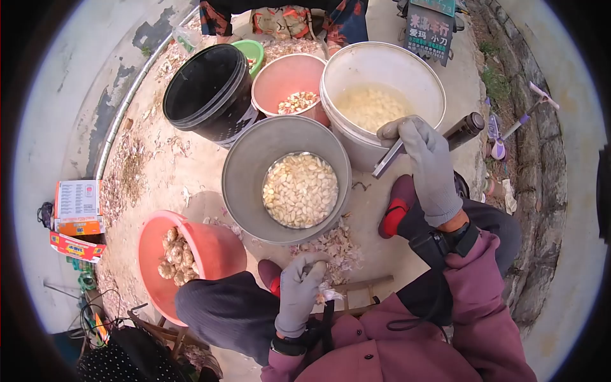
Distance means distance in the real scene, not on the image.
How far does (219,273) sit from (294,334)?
35.2 cm

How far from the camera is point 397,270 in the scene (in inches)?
25.41

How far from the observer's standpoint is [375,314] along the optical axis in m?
0.349

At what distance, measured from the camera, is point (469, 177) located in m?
0.668

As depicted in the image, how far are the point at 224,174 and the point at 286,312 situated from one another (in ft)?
1.095

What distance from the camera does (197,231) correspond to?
477mm

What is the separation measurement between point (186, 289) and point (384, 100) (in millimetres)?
751

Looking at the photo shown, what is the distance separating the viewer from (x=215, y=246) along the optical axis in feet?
1.770

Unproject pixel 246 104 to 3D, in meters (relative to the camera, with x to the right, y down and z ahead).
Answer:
(-0.211, -0.286, 0.551)

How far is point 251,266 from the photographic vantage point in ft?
2.386

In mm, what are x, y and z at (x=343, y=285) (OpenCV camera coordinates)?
(111, 335, 665)

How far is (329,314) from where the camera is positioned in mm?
412

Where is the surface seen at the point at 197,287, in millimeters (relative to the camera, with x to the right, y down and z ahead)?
(-194, 156, 260)

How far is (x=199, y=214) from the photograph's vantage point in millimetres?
781

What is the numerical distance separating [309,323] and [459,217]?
1.002 ft

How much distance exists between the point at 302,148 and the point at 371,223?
14.33 inches

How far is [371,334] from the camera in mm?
289
